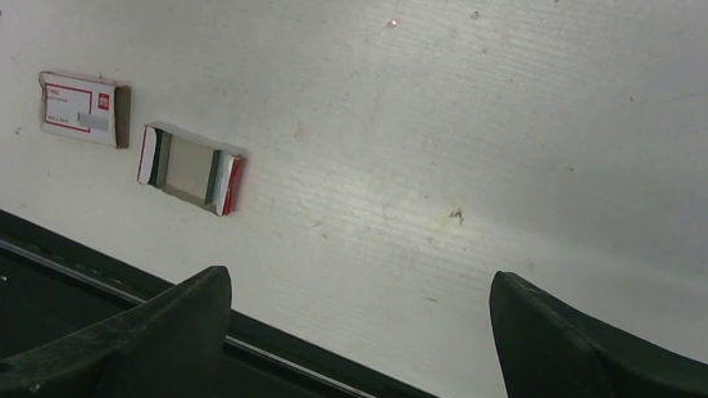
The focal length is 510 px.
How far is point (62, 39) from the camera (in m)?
0.333
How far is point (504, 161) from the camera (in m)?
0.256
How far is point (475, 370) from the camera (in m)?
0.283
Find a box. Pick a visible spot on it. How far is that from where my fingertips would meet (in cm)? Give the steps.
Where the fingertips would meet: pixel (359, 277), depth ≈ 14.9 cm
Box: pixel (82, 107), depth ≈ 32.3 cm
Ahead = object depth − fingertip depth = 32.3 − 14.9 = 17.4 cm
Right of the fingertips ≈ -18.2 cm
Down from the fingertips ≈ -8.8 cm
Total distance = √(ahead² + right² + down²) = √(17.4² + (-18.2)² + (-8.8)²) = 26.7 cm
